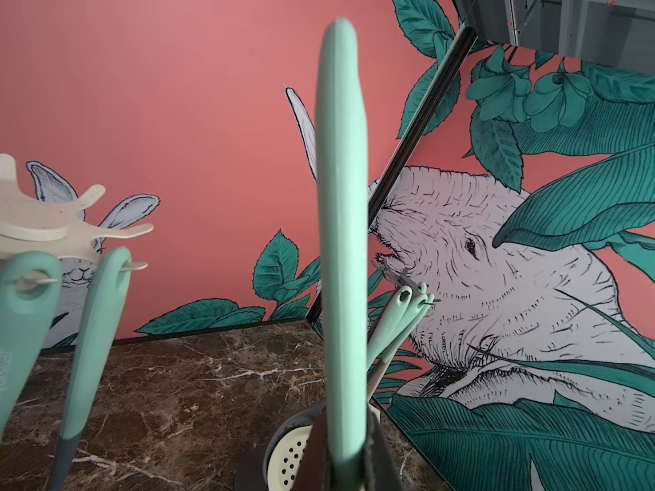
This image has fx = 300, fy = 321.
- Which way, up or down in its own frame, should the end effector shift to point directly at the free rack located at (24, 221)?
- Move the gripper up.
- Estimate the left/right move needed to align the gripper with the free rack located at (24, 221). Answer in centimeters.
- 13.0 centimeters left, approximately.
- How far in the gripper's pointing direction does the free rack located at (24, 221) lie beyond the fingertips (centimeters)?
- About 5.2 centimeters, forward only.
